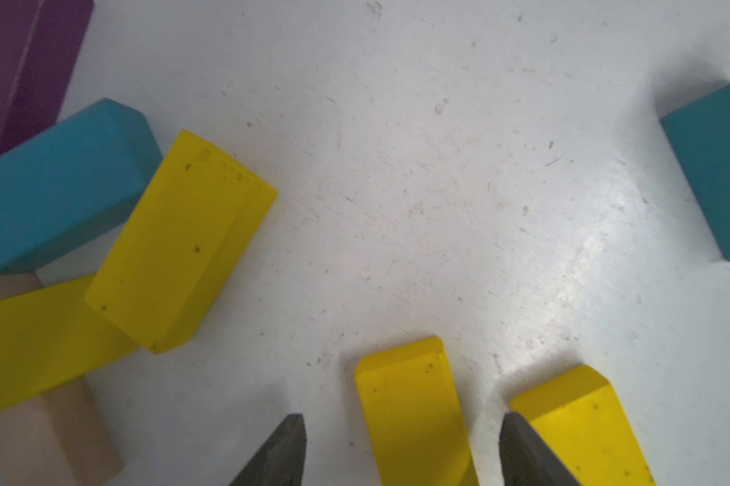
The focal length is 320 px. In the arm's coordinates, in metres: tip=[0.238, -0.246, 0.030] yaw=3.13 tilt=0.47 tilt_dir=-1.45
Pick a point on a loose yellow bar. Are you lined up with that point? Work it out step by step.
Loose yellow bar: pixel (401, 379)
Spot straight below the gripper: (385, 417)
Error right in the picture ~ 0.004 m
Error up in the picture ~ 0.011 m
Picture right, in the arm's axes = (cos(yaw), sin(yaw)) = (cos(3.13), sin(3.13)) = (-1.000, 0.012)
Picture up, in the arm's axes = (-sin(yaw), cos(yaw)) = (-0.012, -1.000)
Move = error right * picture right + error up * picture up = 0.004 * (-1.000, 0.012) + 0.011 * (-0.012, -1.000) = (-0.004, -0.011) m
New position = tip + move = (0.238, -0.246) + (-0.004, -0.011) = (0.234, -0.257) m
Length of the move = sqrt((-0.004)**2 + (-0.011)**2) = 0.012 m
Lined up (within 0.02 m)? 0.012 < 0.02, so yes
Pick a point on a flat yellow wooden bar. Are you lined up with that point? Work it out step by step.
Flat yellow wooden bar: pixel (419, 439)
Spot straight below the gripper: (385, 417)
Error right in the picture ~ 0.009 m
Error up in the picture ~ -0.006 m
Picture right, in the arm's axes = (cos(yaw), sin(yaw)) = (cos(3.13), sin(3.13)) = (-1.000, 0.012)
Picture up, in the arm's axes = (-sin(yaw), cos(yaw)) = (-0.012, -1.000)
Move = error right * picture right + error up * picture up = 0.009 * (-1.000, 0.012) + (-0.006) * (-0.012, -1.000) = (-0.009, 0.006) m
New position = tip + move = (0.238, -0.246) + (-0.009, 0.006) = (0.229, -0.240) m
Length of the move = sqrt((-0.009)**2 + 0.006**2) = 0.011 m
Lined up (within 0.02 m)? 0.011 < 0.02, so yes
